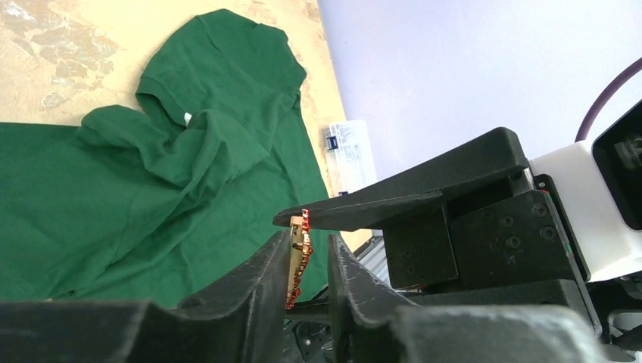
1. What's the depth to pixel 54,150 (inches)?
12.9
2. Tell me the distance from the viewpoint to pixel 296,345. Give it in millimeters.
568
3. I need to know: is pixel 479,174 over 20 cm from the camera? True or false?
false
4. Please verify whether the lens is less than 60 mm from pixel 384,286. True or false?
false
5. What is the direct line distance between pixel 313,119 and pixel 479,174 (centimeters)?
56.8
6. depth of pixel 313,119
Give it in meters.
0.693
